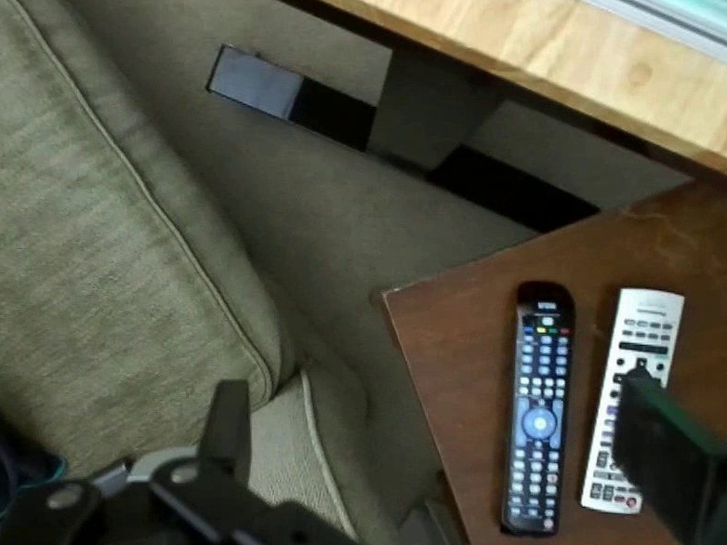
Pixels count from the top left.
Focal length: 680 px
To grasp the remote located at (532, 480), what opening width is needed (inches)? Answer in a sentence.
I'd put it at 1.7 in.

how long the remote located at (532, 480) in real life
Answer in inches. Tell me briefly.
8.6 in.

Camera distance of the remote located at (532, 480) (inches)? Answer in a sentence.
It's roughly 22.5 in from the lens.

